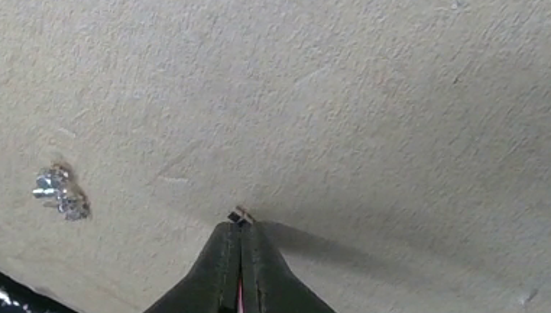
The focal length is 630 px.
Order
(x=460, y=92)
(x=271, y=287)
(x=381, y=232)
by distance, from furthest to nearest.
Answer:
(x=381, y=232), (x=460, y=92), (x=271, y=287)

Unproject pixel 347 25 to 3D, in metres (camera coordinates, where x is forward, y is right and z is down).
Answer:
(0.121, 0.014, -0.025)

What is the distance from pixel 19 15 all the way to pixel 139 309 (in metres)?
0.087

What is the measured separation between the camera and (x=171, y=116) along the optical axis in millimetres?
143

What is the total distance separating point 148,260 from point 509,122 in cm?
9.7

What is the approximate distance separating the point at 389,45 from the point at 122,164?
7.2 cm

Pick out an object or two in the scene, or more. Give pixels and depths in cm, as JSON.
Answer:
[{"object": "silver charm", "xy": [60, 190], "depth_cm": 16.2}, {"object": "tiny stud", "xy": [240, 215], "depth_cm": 14.8}]

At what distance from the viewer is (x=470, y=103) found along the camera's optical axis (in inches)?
4.79

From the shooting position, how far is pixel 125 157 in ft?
0.500

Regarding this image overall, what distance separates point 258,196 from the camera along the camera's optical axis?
147 mm

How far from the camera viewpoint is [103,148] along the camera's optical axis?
0.501 ft

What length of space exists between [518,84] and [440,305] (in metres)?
0.056

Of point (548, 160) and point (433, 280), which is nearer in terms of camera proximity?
point (548, 160)

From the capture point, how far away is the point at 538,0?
110 millimetres

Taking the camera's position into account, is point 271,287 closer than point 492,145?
Yes

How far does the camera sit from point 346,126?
132mm

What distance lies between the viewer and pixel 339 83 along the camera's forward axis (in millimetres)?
128

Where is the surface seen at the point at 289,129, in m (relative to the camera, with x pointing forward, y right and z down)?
(0.136, 0.003, -0.006)
